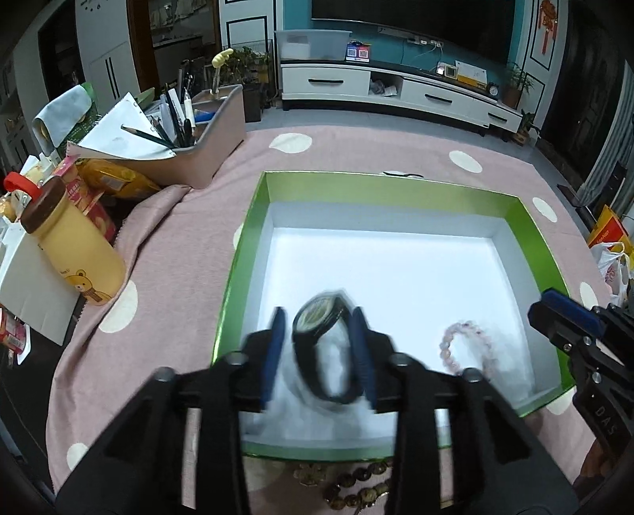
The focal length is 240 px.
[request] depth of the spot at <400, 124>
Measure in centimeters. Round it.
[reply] Approximately 149 centimeters.
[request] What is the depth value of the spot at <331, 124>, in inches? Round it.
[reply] It's 56 inches away.
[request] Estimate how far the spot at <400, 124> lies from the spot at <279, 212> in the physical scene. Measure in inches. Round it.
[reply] I'd say 65 inches.
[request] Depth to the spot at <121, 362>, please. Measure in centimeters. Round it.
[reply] Its depth is about 16 centimeters.
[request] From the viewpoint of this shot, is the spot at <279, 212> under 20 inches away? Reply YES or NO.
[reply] YES.
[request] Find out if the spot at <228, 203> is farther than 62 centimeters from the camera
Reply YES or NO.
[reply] NO.
